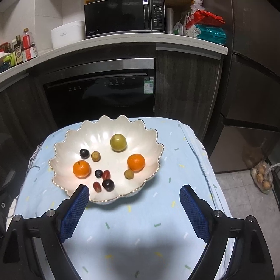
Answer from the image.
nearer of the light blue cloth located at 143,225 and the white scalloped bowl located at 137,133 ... light blue cloth
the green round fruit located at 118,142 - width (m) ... 0.045
